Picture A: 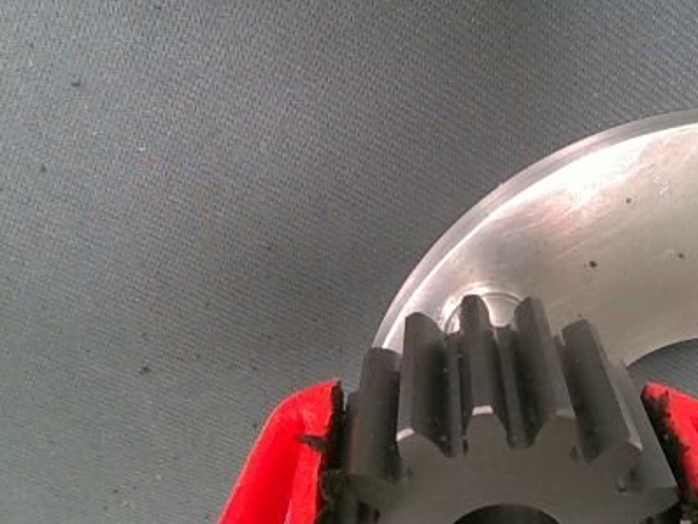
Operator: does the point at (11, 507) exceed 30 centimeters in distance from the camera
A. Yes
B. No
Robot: B.
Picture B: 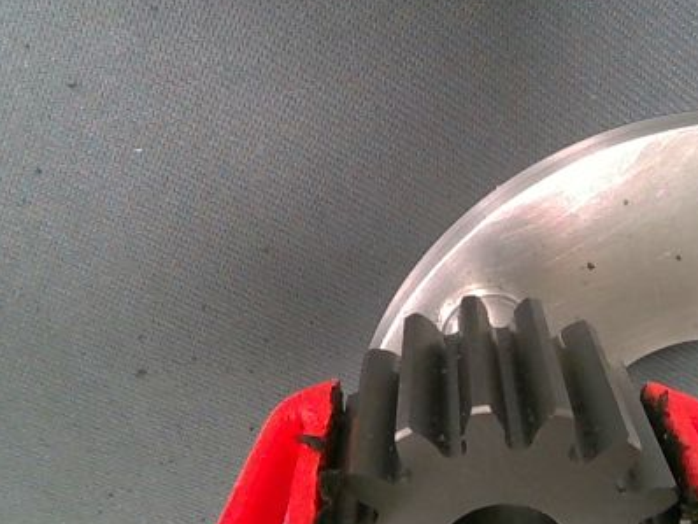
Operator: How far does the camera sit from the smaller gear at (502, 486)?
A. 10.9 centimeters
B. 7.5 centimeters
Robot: B.
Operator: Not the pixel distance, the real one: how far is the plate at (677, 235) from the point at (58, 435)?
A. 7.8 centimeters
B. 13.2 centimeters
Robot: B.
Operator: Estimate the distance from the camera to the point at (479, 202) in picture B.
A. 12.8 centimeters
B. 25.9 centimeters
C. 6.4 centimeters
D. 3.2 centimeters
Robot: A.
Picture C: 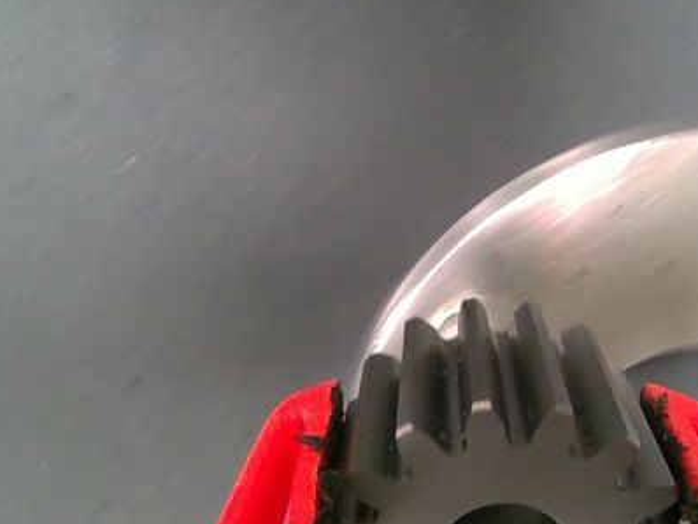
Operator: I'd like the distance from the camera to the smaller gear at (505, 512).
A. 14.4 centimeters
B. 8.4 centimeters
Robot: B.
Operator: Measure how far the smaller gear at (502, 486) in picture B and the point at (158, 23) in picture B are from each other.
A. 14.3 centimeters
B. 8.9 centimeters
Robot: B.
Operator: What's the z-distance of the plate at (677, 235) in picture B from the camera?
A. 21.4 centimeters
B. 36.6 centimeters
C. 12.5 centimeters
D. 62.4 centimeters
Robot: C.
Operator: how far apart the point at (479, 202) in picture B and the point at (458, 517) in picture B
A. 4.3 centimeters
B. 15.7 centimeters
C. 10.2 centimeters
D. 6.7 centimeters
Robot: D.
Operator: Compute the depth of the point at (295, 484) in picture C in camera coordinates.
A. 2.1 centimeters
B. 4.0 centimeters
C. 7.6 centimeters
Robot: C.
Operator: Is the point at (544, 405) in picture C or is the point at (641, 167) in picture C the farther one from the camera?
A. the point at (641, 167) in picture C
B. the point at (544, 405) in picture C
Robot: A.
